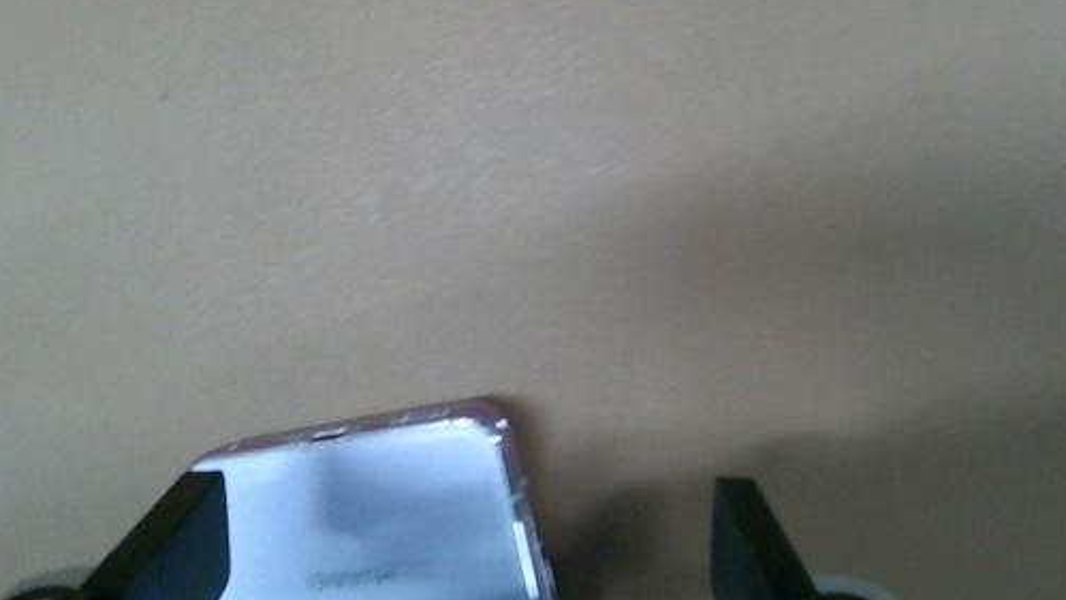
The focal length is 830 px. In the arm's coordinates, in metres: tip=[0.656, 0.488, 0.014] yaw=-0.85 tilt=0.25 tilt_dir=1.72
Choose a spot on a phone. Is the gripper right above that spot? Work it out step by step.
Phone: pixel (387, 573)
Spot straight below the gripper: (478, 498)
Gap right in the image ~ -0.018 m
Gap up in the image ~ -0.016 m
Image right, in the arm's axes = (cos(yaw), sin(yaw)) = (cos(-0.85), sin(-0.85)) = (0.660, -0.751)
Image up, in the arm's axes = (-sin(yaw), cos(yaw)) = (0.751, 0.660)
Move = gap right * image right + gap up * image up = -0.018 * (0.660, -0.751) + (-0.016) * (0.751, 0.660) = (-0.024, 0.003) m
New position = tip + move = (0.656, 0.488) + (-0.024, 0.003) = (0.632, 0.491) m
Length of the move = sqrt((-0.024)**2 + 0.003**2) = 0.024 m
Lined up (within 0.02 m)? 0.024 >= 0.02, so no
